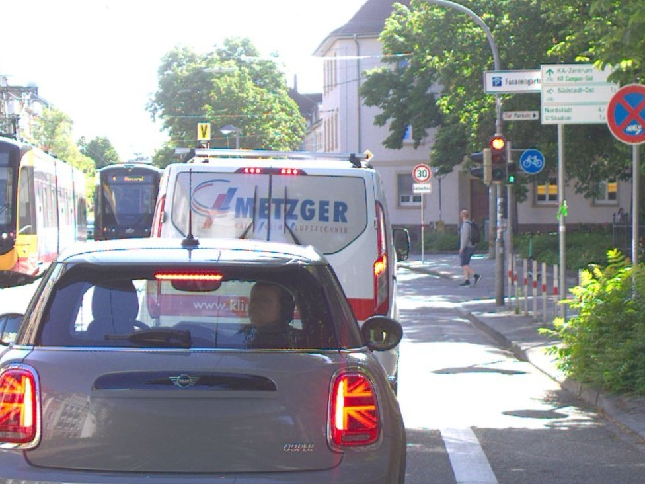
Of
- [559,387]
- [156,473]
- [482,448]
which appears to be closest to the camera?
[156,473]

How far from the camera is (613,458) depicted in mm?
15479

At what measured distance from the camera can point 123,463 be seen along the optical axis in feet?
27.2

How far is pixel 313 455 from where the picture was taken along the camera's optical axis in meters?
8.33

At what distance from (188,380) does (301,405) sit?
1.40 ft

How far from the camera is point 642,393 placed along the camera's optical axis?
20063 mm

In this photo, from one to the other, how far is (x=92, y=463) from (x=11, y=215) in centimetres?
4350

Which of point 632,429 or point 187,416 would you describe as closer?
point 187,416

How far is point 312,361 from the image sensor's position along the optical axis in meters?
8.40

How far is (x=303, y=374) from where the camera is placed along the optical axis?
8419 mm

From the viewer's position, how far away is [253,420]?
27.6 feet

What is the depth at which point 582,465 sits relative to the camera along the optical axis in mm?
14999

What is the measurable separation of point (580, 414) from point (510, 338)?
12359 mm

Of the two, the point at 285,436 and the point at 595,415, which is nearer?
the point at 285,436

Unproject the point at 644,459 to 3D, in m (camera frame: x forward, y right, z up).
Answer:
(15.53, 2.20, -1.48)

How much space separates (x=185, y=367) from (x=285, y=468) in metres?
0.52

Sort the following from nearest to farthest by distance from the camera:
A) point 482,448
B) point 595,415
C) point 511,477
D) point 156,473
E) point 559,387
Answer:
1. point 156,473
2. point 511,477
3. point 482,448
4. point 595,415
5. point 559,387

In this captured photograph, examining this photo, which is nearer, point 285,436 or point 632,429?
point 285,436

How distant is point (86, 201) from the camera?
66.6 metres

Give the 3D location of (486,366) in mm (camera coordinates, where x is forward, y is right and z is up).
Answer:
(25371, 1834, -1382)

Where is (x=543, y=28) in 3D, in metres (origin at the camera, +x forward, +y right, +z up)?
(58.68, 5.71, 5.49)

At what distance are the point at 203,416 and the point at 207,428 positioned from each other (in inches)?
2.8

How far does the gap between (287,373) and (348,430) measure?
31cm
